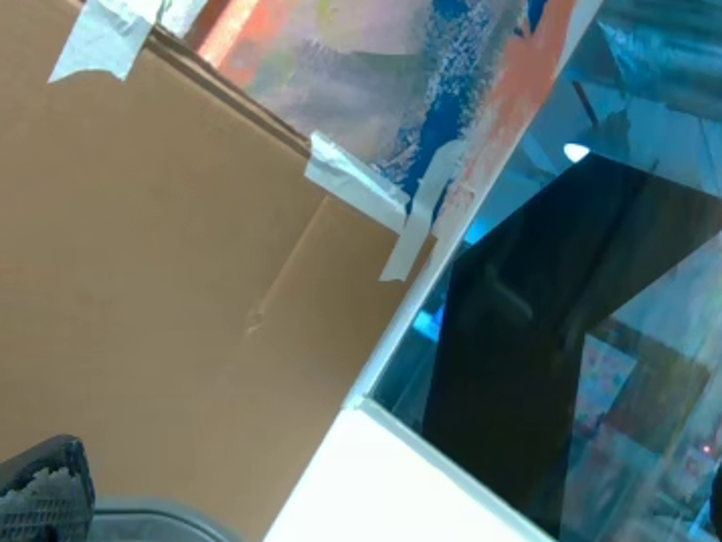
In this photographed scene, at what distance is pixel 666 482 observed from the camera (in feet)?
2.133

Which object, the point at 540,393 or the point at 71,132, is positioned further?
the point at 540,393

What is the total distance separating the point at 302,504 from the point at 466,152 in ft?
1.539

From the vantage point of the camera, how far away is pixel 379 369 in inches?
32.77

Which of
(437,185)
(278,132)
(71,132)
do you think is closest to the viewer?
(71,132)

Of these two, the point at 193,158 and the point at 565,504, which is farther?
the point at 565,504

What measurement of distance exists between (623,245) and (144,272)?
0.514 metres

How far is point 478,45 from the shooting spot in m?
0.723

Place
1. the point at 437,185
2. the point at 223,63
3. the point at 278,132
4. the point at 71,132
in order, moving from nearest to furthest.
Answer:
1. the point at 71,132
2. the point at 223,63
3. the point at 278,132
4. the point at 437,185

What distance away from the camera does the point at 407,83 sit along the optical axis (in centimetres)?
67.6

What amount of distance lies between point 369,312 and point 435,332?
11.1 centimetres

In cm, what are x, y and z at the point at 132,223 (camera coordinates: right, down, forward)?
(-18.0, -3.8, 52.9)

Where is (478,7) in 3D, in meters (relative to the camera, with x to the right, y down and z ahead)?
(0.128, -0.288, 0.697)

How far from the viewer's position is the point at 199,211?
0.564 m

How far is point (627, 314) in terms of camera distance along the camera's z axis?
0.715m

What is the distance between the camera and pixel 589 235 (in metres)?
0.761

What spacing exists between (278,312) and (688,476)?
1.447ft

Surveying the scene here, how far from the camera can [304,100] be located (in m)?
0.600

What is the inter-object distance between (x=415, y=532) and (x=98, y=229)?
49.5cm

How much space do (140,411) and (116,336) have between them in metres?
0.087

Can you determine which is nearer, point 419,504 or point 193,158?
point 193,158

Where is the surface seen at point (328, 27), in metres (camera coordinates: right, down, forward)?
(-0.029, -0.220, 0.586)

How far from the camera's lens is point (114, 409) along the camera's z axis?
590 mm
